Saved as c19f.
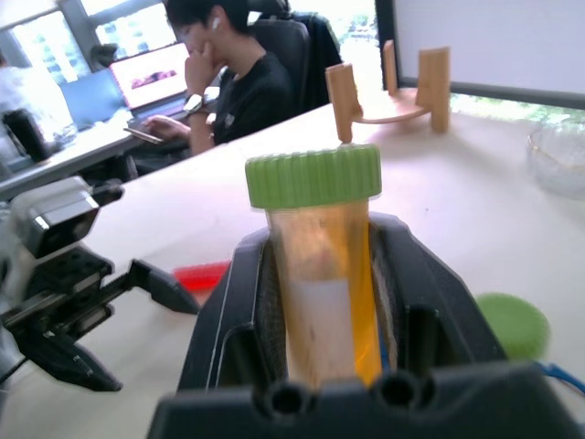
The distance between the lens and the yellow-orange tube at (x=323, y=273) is 9 cm.
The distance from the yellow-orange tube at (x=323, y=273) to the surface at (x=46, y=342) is 23 cm.
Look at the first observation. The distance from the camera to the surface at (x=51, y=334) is 23 cm.
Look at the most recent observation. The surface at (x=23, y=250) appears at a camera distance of 24 cm.
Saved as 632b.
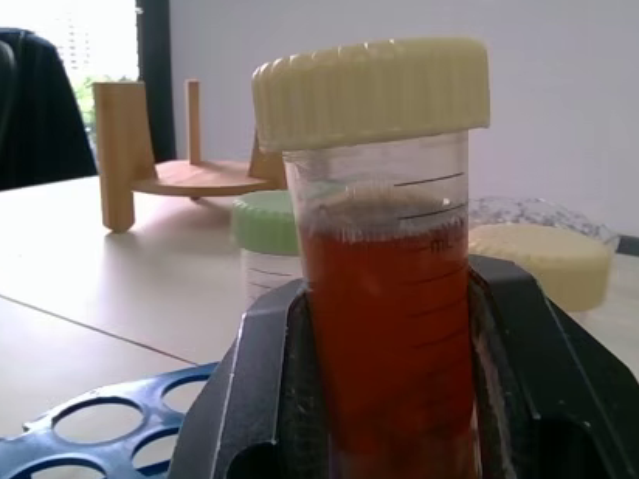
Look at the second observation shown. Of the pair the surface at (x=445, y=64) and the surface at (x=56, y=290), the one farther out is the surface at (x=56, y=290).
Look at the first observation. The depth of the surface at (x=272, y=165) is 8 cm.
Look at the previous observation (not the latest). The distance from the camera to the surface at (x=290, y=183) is 8 cm.
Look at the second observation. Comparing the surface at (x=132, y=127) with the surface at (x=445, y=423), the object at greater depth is the surface at (x=132, y=127).
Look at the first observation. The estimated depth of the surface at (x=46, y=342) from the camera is 23 cm.
